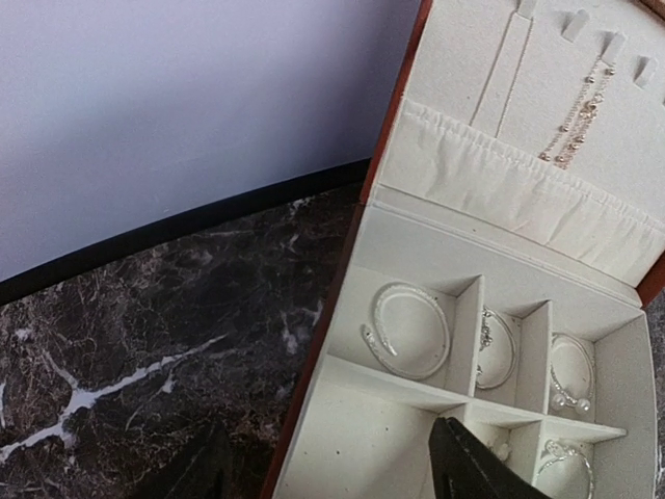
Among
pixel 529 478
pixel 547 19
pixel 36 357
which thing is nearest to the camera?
pixel 547 19

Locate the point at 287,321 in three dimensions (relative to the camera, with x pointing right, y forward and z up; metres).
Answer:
(-0.022, 0.215, -0.043)

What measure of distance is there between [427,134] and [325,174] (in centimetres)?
13.3

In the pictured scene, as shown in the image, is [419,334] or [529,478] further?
[419,334]

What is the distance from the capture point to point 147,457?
157mm

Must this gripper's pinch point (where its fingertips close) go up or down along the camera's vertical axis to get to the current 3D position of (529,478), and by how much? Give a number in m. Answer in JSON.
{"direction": "down", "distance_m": 0.070}

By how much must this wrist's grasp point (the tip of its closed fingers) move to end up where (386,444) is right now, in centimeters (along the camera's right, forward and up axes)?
(3.2, 8.6, -5.4)

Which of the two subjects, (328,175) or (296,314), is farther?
(328,175)

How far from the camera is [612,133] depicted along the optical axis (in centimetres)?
14.6

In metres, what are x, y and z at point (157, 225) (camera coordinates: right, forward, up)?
(-0.126, 0.251, 0.020)

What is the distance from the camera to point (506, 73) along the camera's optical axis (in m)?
0.148

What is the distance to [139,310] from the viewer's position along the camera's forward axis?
0.664ft

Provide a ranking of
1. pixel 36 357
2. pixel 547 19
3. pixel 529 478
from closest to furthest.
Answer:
pixel 547 19, pixel 529 478, pixel 36 357

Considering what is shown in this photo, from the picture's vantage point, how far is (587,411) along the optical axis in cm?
19.3

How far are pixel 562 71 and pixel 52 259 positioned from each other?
0.358 m

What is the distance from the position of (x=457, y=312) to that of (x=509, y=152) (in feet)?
0.358

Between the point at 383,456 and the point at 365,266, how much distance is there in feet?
0.396

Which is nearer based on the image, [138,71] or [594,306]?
[138,71]

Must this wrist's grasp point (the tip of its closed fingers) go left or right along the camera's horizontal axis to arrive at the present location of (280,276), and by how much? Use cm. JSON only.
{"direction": "left", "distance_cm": 3.1}

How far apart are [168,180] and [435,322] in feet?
0.675

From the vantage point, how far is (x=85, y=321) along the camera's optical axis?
0.627ft

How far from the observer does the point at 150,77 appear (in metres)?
0.164

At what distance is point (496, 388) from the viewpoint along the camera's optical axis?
0.202 meters

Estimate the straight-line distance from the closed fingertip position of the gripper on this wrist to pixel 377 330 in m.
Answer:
0.126

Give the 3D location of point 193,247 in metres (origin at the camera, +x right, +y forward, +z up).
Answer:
(-0.089, 0.233, 0.002)

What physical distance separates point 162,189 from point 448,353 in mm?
224

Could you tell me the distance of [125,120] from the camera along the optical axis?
0.577 feet
